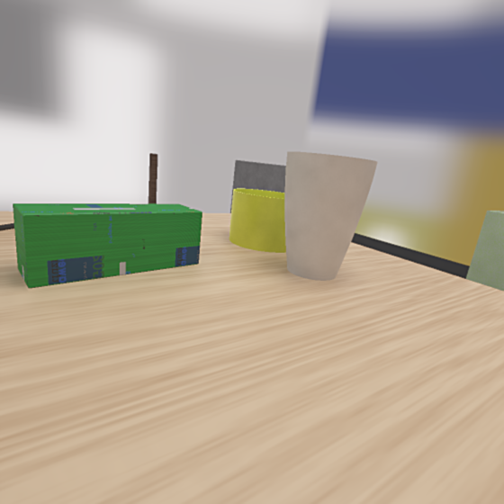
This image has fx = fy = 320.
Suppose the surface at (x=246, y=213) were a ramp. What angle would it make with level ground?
90 deg
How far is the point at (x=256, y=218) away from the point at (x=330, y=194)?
5 in
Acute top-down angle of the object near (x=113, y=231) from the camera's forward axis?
46 deg
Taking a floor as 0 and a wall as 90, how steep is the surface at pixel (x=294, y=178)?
84 deg
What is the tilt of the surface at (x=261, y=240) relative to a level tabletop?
89 deg
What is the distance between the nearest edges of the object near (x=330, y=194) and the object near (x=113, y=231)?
3 in
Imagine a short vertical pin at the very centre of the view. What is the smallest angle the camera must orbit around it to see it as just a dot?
75 deg
